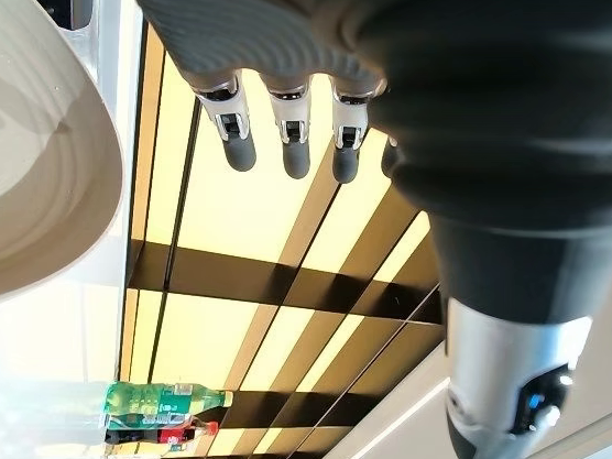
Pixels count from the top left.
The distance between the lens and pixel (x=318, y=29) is 2.8 in.
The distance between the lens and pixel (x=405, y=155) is 2.6 in.
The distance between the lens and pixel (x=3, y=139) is 6.6 in.
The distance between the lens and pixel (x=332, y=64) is 3.5 in.
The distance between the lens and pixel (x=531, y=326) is 2.4 in.
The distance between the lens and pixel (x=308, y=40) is 3.1 in.
